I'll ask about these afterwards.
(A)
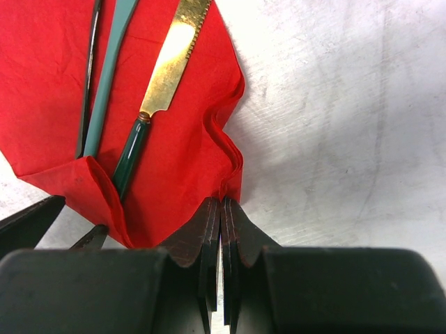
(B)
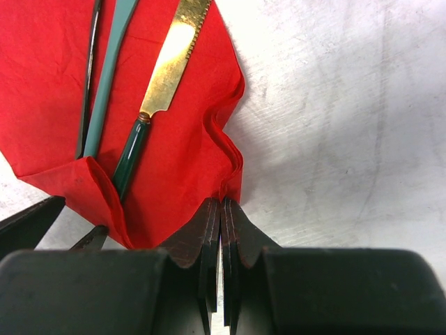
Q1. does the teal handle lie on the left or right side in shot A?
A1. left

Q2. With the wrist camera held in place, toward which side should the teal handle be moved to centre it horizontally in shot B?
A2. right

